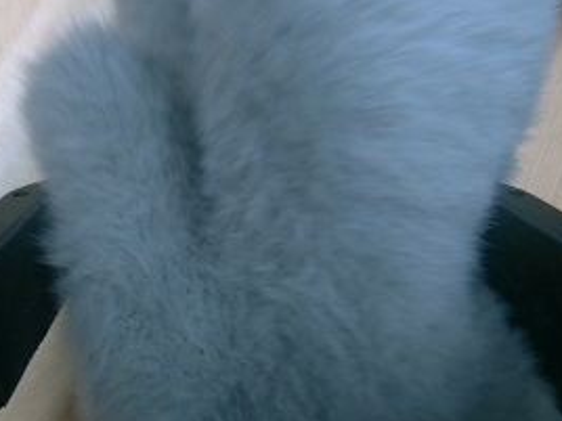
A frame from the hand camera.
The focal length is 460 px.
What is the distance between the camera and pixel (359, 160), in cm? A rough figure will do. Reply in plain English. The range from the camera to pixel (359, 160) is 8 cm.
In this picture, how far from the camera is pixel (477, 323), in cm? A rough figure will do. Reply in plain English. Pixel (477, 323) sits 8 cm from the camera.
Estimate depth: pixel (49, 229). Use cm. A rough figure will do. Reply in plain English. The depth of pixel (49, 229) is 8 cm.
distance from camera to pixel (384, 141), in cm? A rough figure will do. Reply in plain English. The scene depth at pixel (384, 141) is 8 cm.
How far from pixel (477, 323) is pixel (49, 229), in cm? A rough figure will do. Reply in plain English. The vector from pixel (49, 229) to pixel (477, 323) has a length of 8 cm.
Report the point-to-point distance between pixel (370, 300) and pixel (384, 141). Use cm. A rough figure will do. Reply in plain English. Straight-line distance, pixel (370, 300) to pixel (384, 141): 3 cm.
